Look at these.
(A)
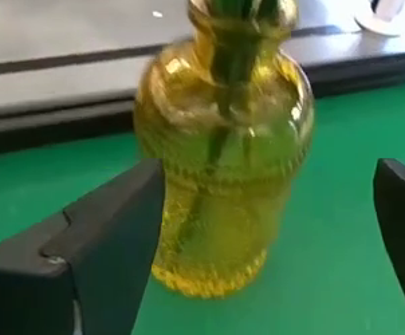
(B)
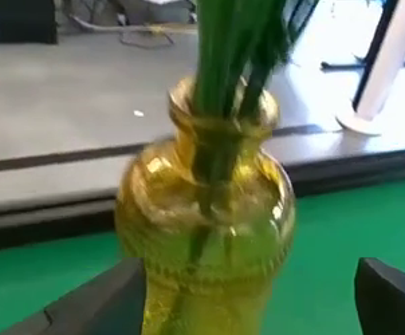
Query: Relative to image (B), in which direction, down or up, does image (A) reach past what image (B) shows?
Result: Down.
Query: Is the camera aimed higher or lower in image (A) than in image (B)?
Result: Lower.
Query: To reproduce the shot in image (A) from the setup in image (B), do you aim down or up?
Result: Down.
